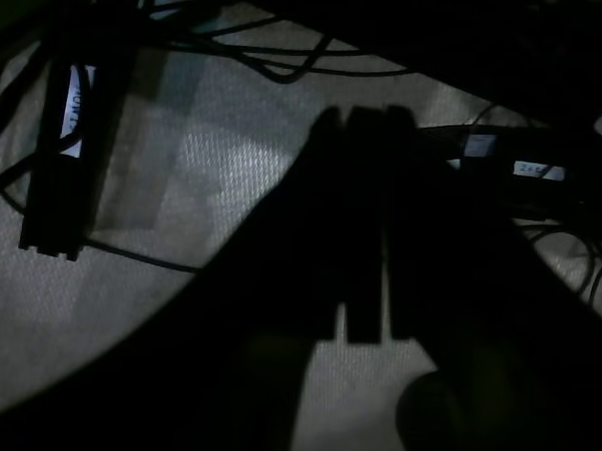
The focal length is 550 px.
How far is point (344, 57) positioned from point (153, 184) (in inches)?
9.59

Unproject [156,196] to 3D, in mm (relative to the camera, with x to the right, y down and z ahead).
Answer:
(-150, -34, 624)

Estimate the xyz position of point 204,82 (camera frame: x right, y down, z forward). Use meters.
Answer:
(-0.094, -0.145, 0.565)

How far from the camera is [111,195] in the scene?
0.621m

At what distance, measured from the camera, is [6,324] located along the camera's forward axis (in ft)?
2.140

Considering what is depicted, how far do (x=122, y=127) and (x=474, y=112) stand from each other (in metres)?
0.369

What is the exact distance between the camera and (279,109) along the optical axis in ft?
1.907

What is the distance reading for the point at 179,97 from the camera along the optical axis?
0.572 m

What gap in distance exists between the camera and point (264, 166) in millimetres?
614

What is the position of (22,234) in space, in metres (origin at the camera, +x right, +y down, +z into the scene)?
(-0.243, 0.006, 0.545)

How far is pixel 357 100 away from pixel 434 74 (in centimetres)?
9.2

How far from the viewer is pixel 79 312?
2.135 feet

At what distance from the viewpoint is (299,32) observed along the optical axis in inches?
21.22

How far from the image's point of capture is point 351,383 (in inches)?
29.37

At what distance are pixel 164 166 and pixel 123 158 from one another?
0.129 feet

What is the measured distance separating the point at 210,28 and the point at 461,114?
0.278 metres

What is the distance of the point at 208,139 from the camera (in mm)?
596

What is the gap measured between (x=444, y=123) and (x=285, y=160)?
0.183m
